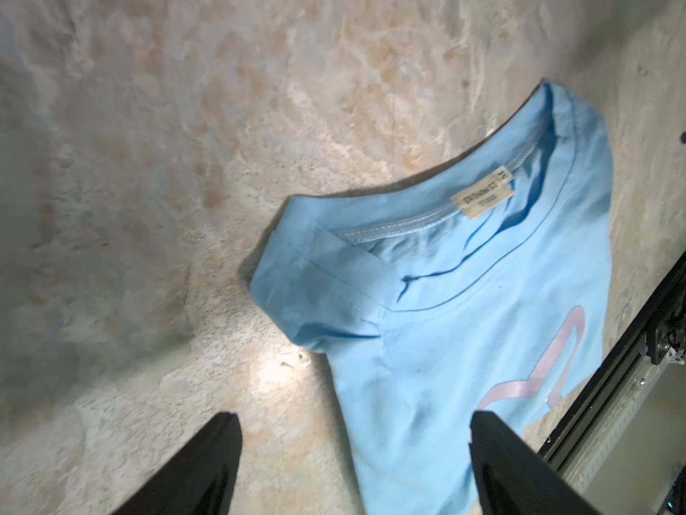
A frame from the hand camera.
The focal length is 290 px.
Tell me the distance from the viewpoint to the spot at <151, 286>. About 11.5 cm.
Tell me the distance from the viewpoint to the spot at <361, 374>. About 14.0 cm.
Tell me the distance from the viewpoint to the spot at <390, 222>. About 14.5 cm.
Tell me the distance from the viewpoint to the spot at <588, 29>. About 19.3 cm.
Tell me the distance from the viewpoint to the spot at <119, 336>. About 11.4 cm.
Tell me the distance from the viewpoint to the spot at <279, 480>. About 15.2 cm.
